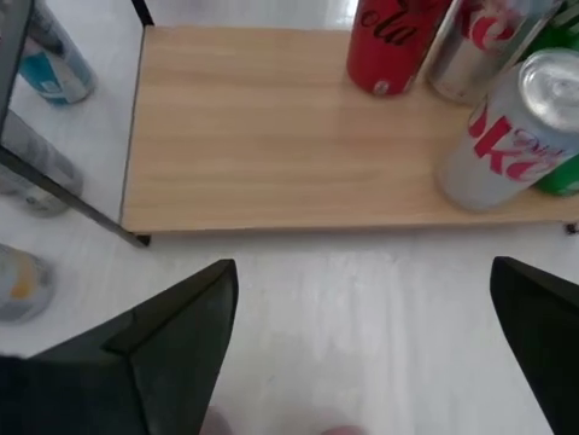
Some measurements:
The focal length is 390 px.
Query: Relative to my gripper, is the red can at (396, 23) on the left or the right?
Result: Right!
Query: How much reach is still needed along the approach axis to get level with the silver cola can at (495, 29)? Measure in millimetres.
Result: The silver cola can at (495, 29): 206 mm.
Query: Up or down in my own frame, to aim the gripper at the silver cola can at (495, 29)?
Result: Go up.
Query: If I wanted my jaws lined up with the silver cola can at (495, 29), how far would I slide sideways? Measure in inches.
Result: Estimate: 4.3 in right.
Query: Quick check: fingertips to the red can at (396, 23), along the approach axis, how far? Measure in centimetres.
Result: Roughly 20.3 cm ahead of the tips.
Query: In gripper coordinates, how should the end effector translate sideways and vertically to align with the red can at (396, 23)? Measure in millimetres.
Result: The gripper should go 38 mm right and 85 mm up.
